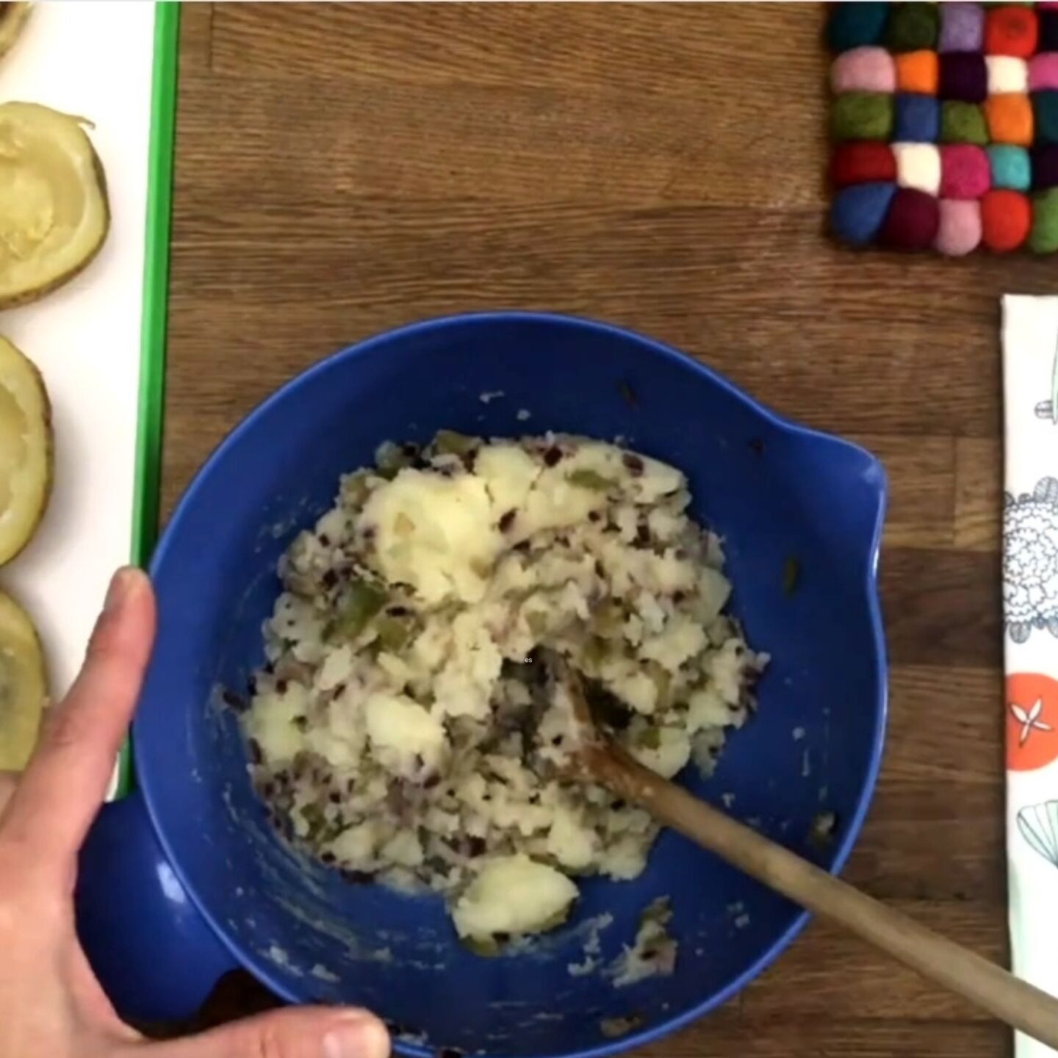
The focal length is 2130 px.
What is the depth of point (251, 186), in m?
0.798
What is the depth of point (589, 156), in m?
0.801
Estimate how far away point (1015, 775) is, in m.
0.776
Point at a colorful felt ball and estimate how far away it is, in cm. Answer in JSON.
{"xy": [860, 211], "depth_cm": 78.4}
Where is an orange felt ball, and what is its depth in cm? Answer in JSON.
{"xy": [1004, 219], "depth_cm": 78.8}
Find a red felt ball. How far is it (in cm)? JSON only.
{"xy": [862, 163], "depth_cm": 78.5}
